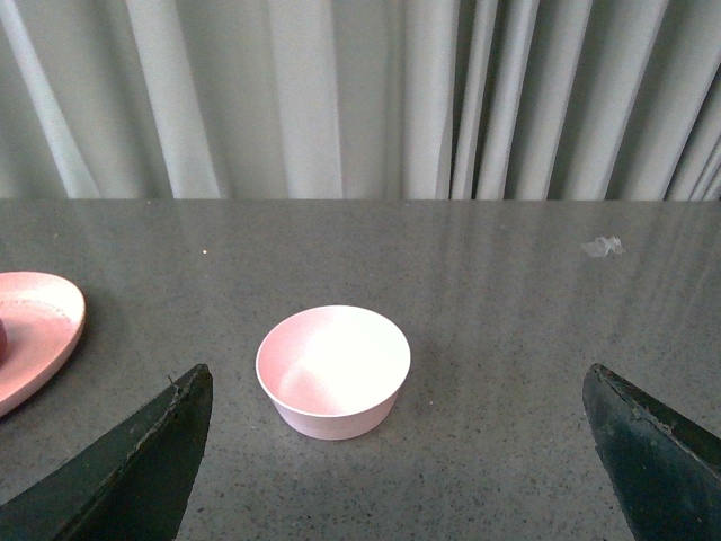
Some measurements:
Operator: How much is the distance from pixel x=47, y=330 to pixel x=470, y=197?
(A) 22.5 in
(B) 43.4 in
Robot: (A)
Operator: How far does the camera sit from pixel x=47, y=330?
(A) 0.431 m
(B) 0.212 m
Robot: (A)
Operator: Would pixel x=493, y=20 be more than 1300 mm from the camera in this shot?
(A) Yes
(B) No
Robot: (B)
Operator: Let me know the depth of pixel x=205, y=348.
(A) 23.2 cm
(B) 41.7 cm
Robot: (B)
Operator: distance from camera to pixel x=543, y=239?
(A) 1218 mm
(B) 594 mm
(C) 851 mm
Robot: (B)
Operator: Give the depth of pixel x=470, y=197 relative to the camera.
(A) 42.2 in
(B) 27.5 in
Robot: (B)
